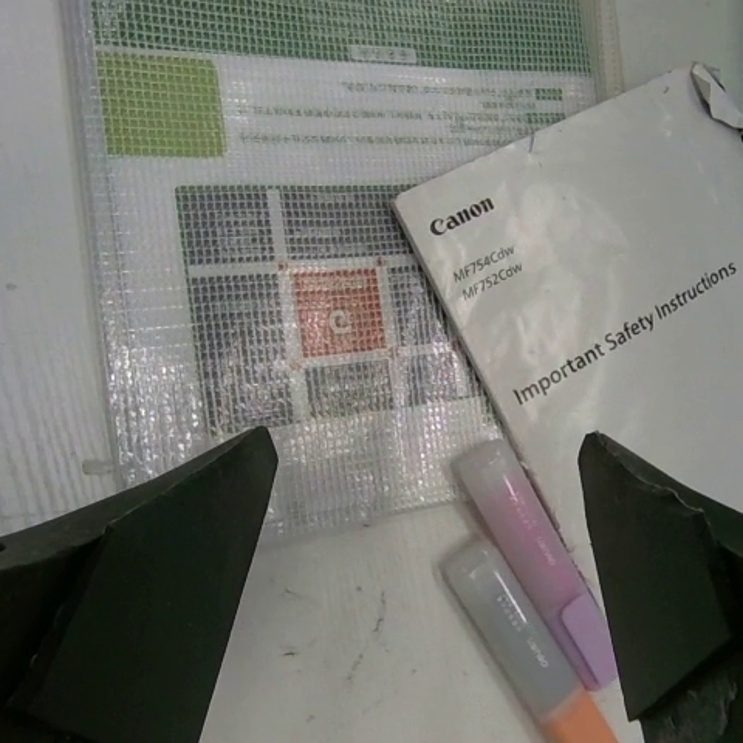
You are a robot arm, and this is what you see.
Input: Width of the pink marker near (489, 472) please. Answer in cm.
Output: 2.3 centimeters
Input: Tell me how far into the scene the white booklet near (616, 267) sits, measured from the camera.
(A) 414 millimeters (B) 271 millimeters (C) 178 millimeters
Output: (B)
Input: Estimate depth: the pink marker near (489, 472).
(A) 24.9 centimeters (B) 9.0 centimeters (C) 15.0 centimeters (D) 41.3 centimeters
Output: (A)
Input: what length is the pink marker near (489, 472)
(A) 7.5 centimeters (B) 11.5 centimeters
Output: (B)
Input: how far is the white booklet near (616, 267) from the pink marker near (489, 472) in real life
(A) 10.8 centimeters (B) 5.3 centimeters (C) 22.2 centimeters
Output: (A)
